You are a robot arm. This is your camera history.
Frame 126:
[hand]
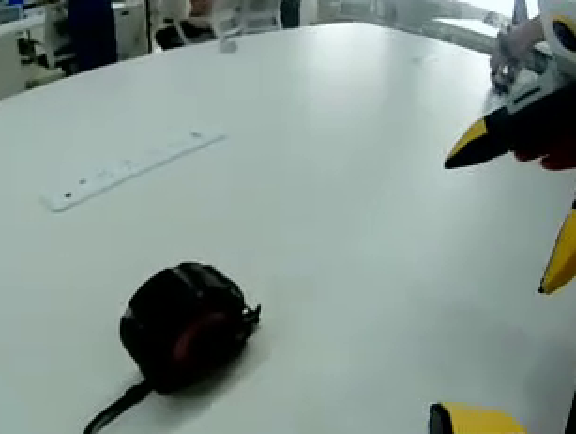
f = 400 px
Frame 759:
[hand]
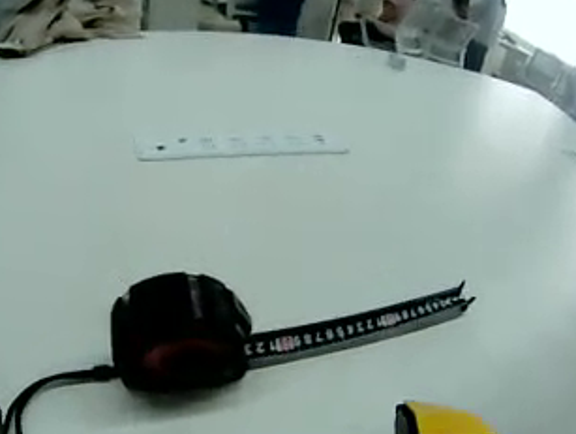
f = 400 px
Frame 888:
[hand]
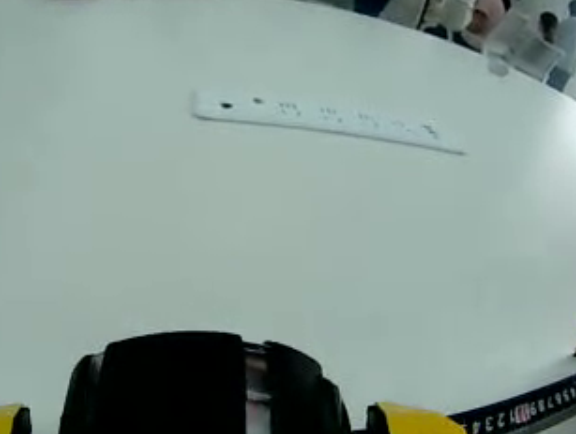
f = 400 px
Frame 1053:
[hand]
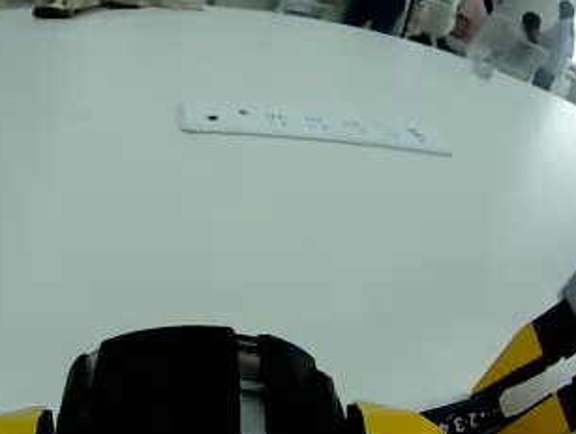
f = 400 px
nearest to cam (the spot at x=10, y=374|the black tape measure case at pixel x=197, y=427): The black tape measure case at pixel x=197, y=427.
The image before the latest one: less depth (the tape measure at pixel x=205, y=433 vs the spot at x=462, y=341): The tape measure at pixel x=205, y=433.
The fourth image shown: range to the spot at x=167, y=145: 0.309 m.
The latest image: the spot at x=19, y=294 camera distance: 0.172 m.
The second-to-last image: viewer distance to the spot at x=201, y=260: 0.217 m.
